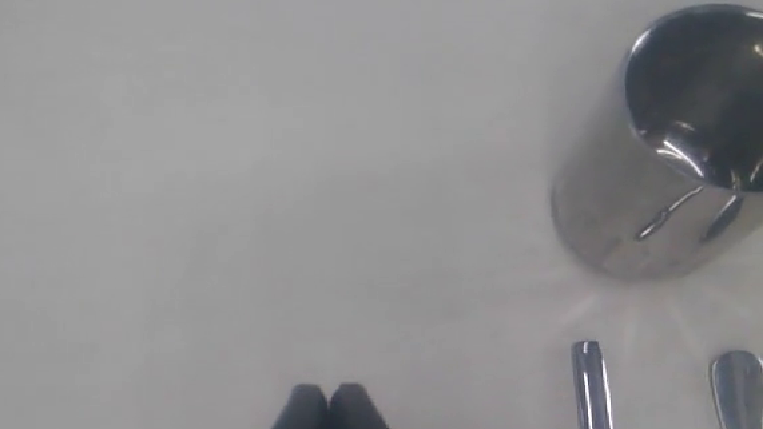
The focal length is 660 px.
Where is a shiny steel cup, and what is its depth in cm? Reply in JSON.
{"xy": [658, 189], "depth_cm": 20.8}
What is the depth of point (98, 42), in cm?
32.5
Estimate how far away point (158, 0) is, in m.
0.33
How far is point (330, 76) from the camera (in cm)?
30.8
